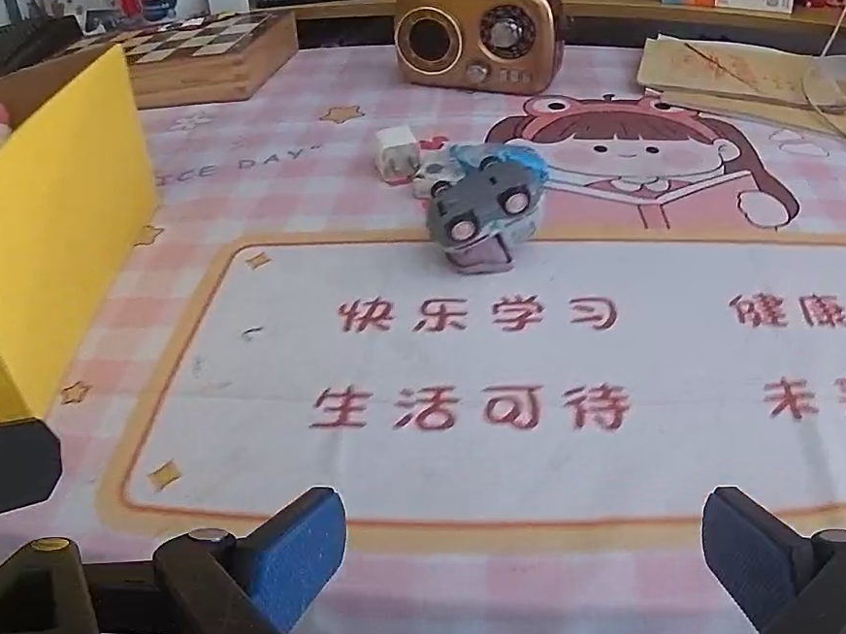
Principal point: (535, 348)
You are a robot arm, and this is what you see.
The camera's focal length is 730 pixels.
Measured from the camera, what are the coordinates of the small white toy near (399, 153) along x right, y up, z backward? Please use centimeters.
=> (-7.6, 11.2, -45.2)
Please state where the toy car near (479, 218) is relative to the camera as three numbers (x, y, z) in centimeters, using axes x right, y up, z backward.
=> (-1.9, 5.4, -35.6)
